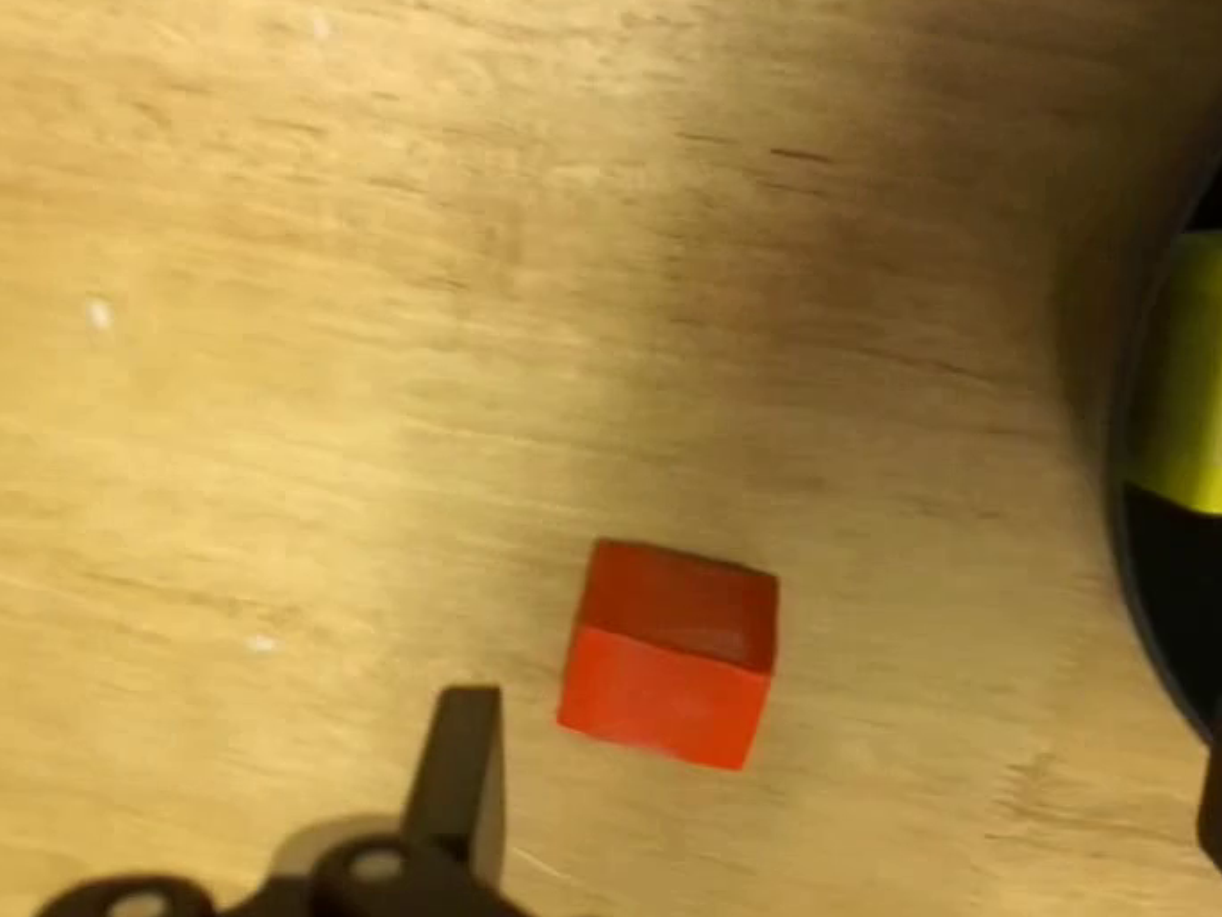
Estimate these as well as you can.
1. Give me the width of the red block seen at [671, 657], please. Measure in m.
0.04 m
